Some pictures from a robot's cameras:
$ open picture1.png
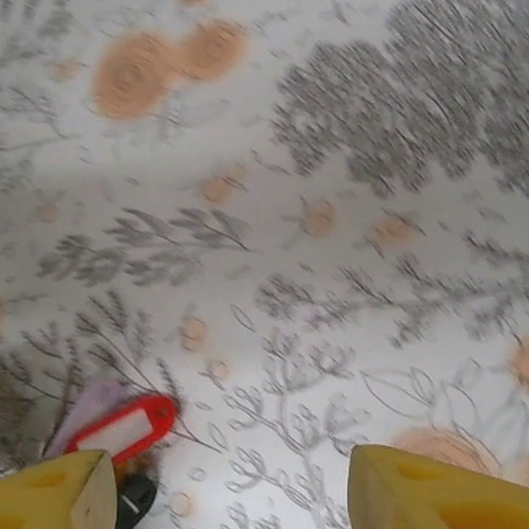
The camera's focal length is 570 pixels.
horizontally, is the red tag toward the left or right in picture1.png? Left.
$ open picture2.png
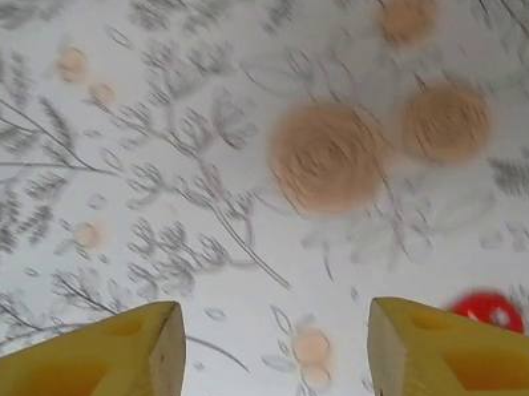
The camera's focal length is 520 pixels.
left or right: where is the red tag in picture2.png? Right.
